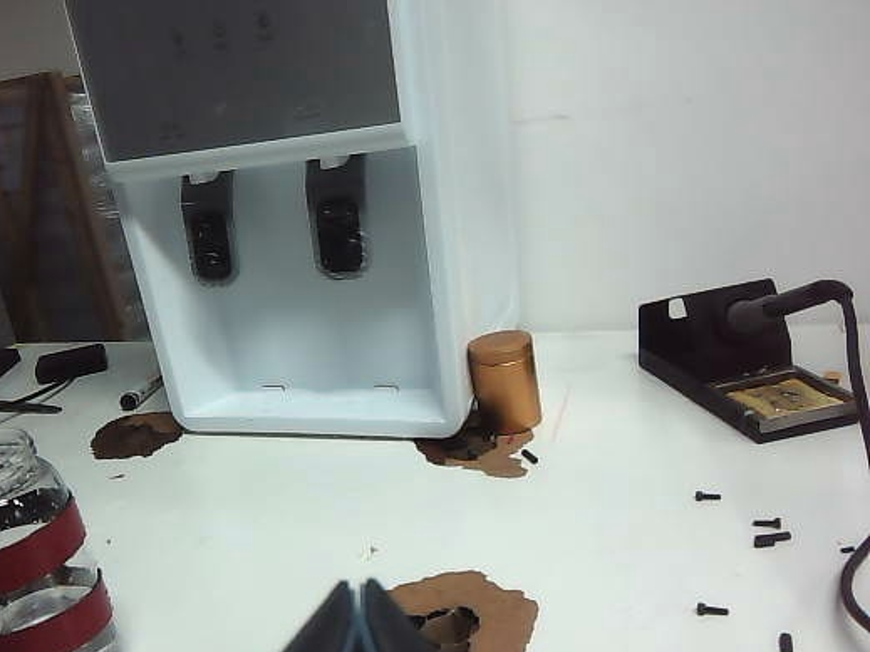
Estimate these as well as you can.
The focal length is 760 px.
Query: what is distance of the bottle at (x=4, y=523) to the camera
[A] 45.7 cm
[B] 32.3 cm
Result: [B]
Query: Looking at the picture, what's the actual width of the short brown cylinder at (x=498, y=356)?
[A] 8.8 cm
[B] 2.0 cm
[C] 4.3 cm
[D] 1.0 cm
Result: [C]
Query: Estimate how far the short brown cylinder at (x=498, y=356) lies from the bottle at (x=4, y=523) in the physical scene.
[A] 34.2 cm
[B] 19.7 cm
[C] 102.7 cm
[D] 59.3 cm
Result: [A]
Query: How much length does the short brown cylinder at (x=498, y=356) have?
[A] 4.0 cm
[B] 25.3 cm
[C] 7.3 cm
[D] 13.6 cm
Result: [C]
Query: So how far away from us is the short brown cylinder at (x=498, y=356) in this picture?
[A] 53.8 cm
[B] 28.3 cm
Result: [A]
